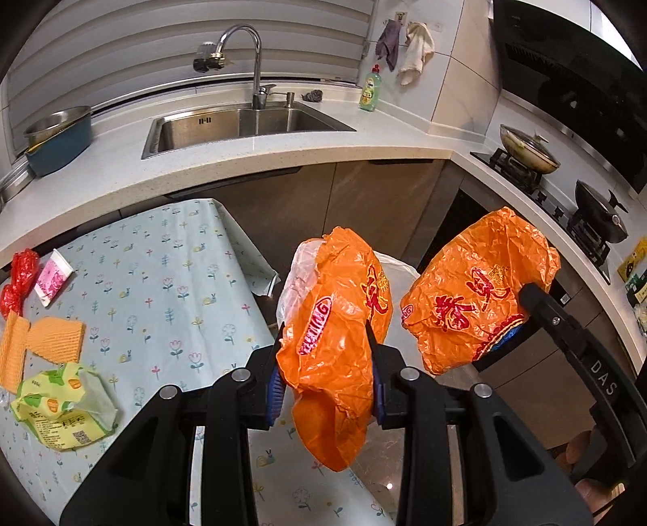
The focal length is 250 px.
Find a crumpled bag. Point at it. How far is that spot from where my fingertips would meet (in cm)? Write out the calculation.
Where the fingertips would meet: at (324, 327), depth ≈ 13.1 cm
Crumpled bag: at (335, 344), depth ≈ 8.6 cm
Ahead = object depth - fingertip depth = 8.6 - 13.1 = -4.5 cm
Right of the fingertips ≈ 0.4 cm
Down from the fingertips ≈ -0.6 cm
Distance = √(ahead² + right² + down²) = √((-4.5)² + 0.4² + (-0.6)²) = 4.6 cm
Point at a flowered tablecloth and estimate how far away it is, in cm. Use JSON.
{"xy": [161, 283], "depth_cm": 28.9}
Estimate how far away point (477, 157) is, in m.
0.774
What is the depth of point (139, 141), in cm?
47.4
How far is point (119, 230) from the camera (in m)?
0.341
